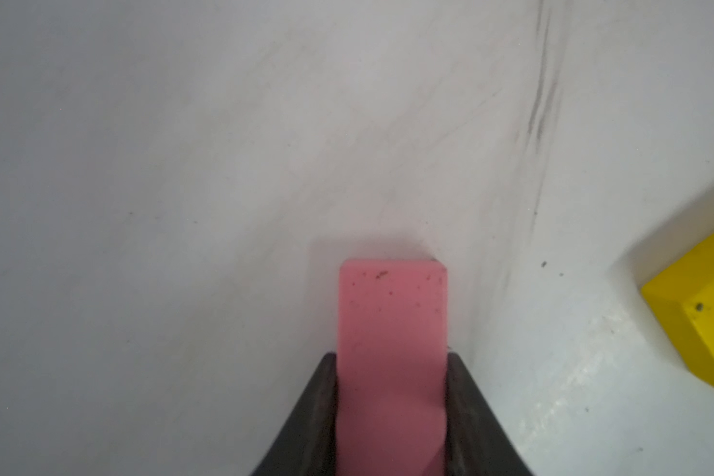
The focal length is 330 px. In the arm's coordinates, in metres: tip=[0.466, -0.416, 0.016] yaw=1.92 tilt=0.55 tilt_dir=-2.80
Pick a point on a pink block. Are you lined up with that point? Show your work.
Pink block: at (391, 425)
Going straight down, the gripper lands at: (392, 373)
Error right in the image ≈ -0.001 m
Error up in the image ≈ -0.007 m
Image right, in the arm's axes = (cos(yaw), sin(yaw)) = (cos(1.92), sin(1.92)) = (-0.342, 0.940)
Image up, in the arm's axes = (-sin(yaw), cos(yaw)) = (-0.940, -0.342)
Move = error right × image right + error up × image up = -0.001 × (-0.342, 0.940) + (-0.007) × (-0.940, -0.342) = (0.007, 0.001) m
Target = tip + move = (0.466, -0.416) + (0.007, 0.001) = (0.473, -0.415) m
Distance to move = √(0.007² + 0.001²) = 0.007 m
Lined up (within 0.02 m)? 0.007 < 0.02, so yes
